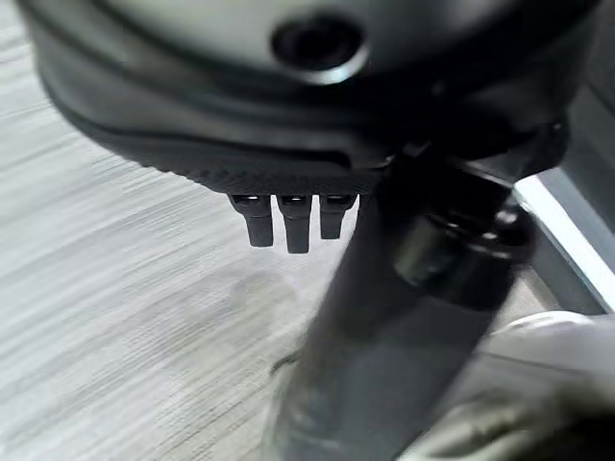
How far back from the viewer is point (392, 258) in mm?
70

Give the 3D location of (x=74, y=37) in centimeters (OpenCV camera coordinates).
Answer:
(-3.8, -3.2, 4.4)

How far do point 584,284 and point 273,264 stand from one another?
1.893ft

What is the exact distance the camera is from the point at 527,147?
0.213 ft

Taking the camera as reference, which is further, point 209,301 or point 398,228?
point 209,301

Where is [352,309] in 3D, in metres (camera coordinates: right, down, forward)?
(0.009, 0.019, 0.083)

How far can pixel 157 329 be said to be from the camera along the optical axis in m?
0.50

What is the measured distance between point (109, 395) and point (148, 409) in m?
0.07

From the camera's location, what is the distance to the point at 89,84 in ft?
0.17

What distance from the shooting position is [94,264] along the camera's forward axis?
20.48 inches

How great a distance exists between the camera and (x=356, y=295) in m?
0.08

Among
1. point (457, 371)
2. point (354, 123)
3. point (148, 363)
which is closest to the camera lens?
point (354, 123)

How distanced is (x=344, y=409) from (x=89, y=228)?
24.41 inches

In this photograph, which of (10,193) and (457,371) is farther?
(10,193)

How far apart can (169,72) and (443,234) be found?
0.06 m

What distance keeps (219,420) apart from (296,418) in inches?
17.66

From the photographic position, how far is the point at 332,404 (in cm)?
10.3

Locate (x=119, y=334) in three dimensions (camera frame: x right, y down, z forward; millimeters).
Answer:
(-341, 157, 494)

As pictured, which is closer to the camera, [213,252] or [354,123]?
[354,123]

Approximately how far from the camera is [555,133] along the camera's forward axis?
0.07m

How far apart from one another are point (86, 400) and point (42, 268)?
239mm

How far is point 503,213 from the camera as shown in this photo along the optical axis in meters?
0.06

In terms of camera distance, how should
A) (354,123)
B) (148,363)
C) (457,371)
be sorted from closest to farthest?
(354,123) → (457,371) → (148,363)
